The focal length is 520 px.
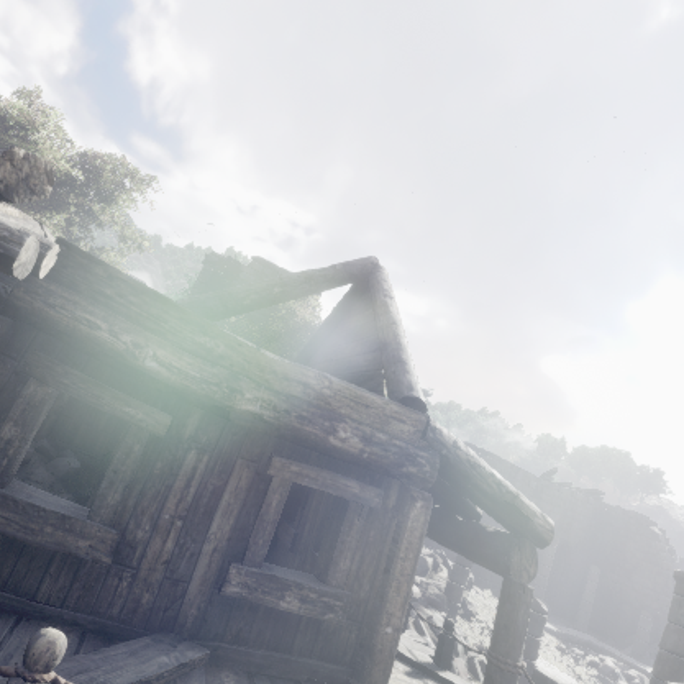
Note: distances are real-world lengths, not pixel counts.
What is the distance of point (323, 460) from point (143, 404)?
193cm

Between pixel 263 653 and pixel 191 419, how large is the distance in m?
2.46

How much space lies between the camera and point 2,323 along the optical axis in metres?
5.12

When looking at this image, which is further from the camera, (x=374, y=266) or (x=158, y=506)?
(x=374, y=266)

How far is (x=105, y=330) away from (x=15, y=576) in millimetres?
2246

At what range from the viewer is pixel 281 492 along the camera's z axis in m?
5.63

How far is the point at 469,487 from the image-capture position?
655 centimetres

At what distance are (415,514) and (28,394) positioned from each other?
405 centimetres

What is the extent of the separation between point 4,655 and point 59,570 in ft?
2.90

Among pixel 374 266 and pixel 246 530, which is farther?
pixel 374 266

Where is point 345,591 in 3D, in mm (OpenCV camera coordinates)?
(66, 2732, 5739)

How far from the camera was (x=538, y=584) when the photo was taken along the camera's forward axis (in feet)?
80.7

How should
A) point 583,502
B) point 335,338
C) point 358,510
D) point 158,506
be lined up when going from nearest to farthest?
point 158,506 → point 358,510 → point 335,338 → point 583,502

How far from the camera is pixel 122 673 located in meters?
4.23

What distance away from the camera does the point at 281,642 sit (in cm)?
553

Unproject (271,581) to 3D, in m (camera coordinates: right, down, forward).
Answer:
(-0.68, 2.44, 5.43)

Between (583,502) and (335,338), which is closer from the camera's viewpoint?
(335,338)

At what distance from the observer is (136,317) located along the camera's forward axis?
18.0 feet

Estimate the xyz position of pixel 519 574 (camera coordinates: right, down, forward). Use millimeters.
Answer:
(2388, 3129, 6729)

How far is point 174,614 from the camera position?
205 inches

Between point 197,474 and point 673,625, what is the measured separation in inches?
368

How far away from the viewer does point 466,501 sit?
8063mm

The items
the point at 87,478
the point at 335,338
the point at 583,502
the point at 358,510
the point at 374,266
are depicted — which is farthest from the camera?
the point at 583,502
